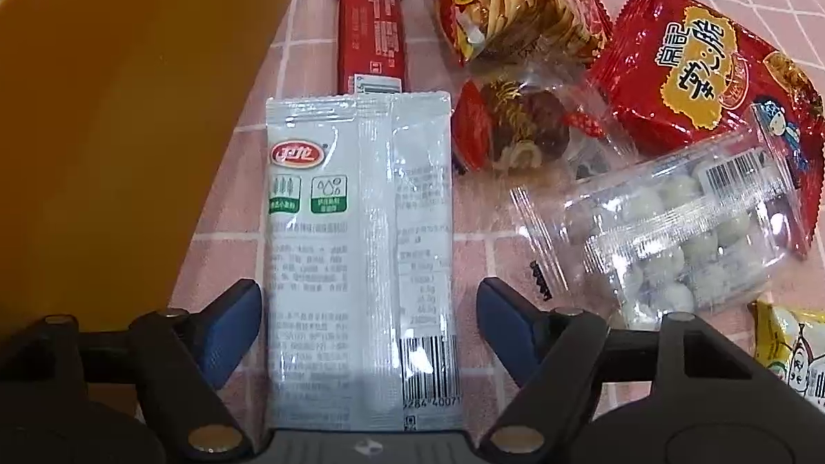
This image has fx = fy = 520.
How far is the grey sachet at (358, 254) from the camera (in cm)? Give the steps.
Physical size ≈ 5.5 cm
Edges: (266, 255), (452, 254)
Size in pixels = sqrt((452 - 266)^2 + (255 - 254)^2) = 186 px
Distance from the camera = focal length * physical size / size in pixels = 520 * 5.5 / 186 = 15.4 cm
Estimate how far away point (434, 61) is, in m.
0.210
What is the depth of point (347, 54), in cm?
19.4
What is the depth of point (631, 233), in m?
0.142
